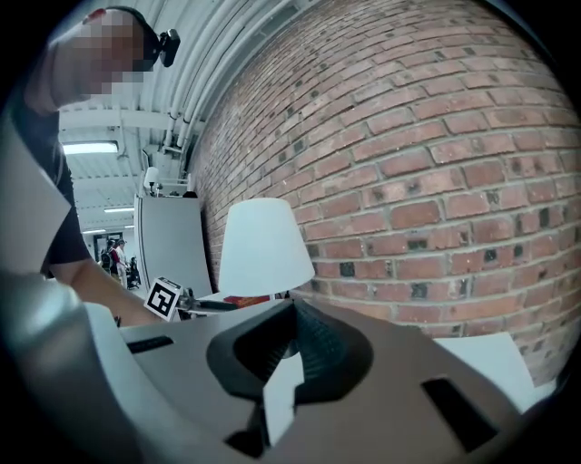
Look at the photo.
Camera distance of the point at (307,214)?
427 mm
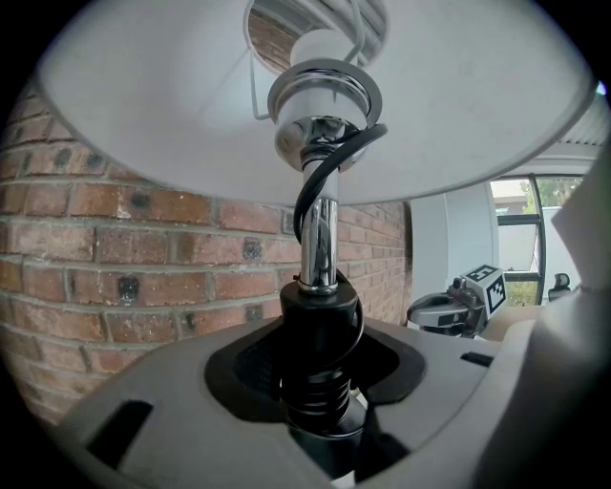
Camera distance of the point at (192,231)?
179 mm
